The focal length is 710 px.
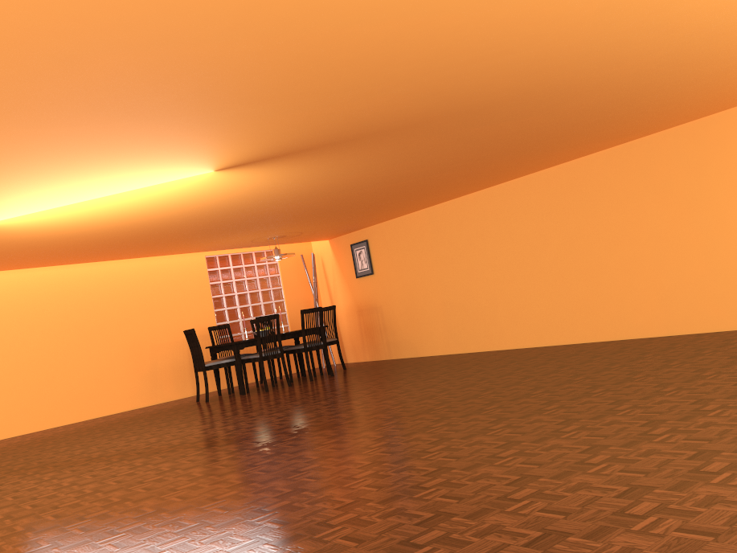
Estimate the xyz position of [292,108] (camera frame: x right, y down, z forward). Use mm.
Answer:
(-379, -832, 3536)

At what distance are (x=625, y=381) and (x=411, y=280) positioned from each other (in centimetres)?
459

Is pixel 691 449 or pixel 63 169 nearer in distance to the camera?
pixel 691 449

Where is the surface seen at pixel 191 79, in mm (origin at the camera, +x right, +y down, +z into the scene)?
(-721, -802, 2898)

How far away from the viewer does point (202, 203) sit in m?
5.58

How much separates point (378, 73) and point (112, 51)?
1.21 m

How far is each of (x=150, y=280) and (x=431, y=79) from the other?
6020 mm

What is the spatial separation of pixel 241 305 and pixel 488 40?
6.79 metres

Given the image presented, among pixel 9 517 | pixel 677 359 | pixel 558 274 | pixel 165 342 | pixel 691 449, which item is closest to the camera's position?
pixel 691 449

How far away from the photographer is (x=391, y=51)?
9.80 ft

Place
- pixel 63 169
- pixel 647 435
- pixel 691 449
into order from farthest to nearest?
pixel 63 169 > pixel 647 435 > pixel 691 449

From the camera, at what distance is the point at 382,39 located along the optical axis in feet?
9.33

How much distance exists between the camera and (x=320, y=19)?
254 cm

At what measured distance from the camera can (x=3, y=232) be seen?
5.30 metres

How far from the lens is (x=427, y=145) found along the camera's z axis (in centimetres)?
492

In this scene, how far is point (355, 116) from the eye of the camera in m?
3.87

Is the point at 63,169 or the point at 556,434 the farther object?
the point at 63,169

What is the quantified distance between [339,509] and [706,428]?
4.70 feet

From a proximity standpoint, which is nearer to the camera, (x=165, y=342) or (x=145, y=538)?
(x=145, y=538)

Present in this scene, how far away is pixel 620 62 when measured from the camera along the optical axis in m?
3.77

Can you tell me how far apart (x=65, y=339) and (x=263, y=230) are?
2.57 meters

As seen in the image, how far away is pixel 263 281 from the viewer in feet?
31.5

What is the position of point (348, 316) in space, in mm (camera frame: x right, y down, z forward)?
(-274, 540, 9676)
